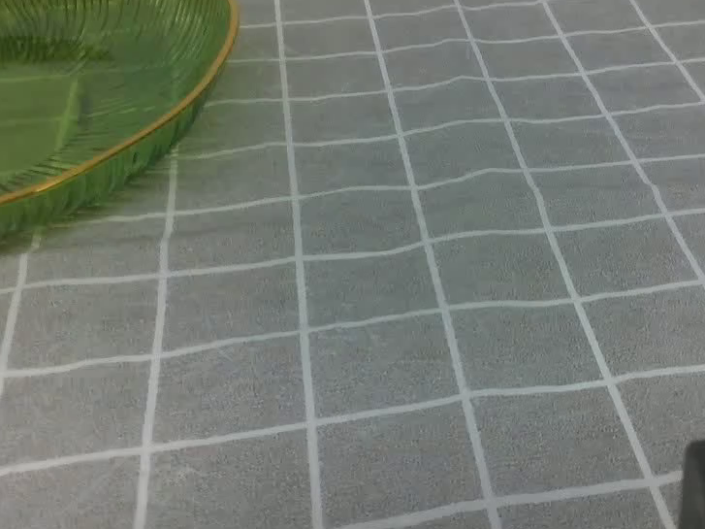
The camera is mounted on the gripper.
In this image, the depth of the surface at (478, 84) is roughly 42.3 cm.
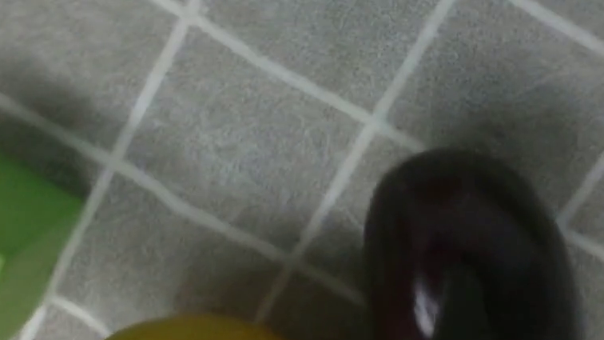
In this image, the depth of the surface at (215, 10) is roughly 16.5 cm.
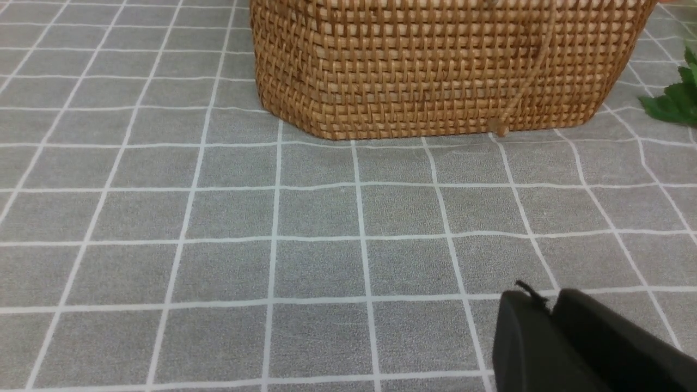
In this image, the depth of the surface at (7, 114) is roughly 33.2 cm.
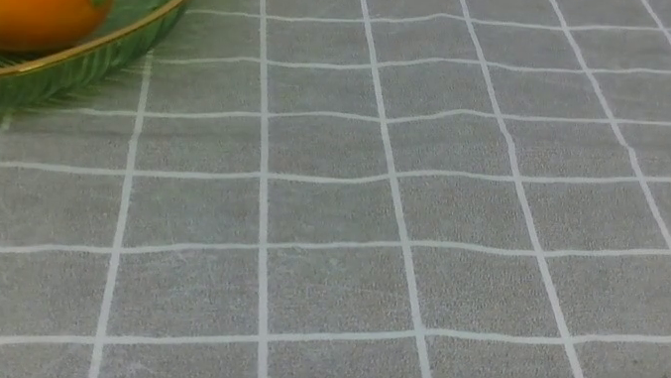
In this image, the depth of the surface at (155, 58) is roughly 39.0 cm.
